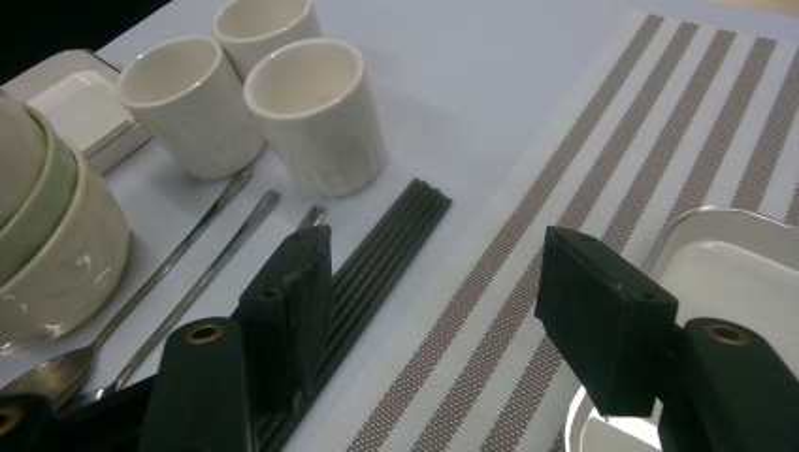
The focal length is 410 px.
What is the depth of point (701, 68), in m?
0.26
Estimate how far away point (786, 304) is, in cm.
18.0
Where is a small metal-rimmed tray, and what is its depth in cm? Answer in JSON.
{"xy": [722, 262], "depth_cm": 19.4}
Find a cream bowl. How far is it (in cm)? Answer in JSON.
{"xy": [63, 287], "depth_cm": 19.2}
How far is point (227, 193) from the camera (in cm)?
26.5
